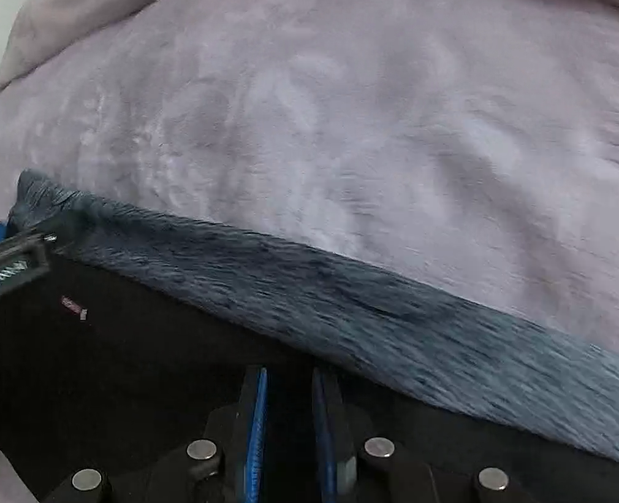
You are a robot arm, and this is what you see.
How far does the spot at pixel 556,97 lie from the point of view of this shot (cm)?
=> 13.6 centimeters
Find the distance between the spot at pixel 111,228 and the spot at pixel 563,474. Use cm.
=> 21.2 centimeters
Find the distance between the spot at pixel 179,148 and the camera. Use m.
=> 0.182 meters
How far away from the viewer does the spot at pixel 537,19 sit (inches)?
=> 5.4 inches
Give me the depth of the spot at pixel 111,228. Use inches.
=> 6.4 inches
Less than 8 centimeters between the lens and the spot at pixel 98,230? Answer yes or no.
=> no
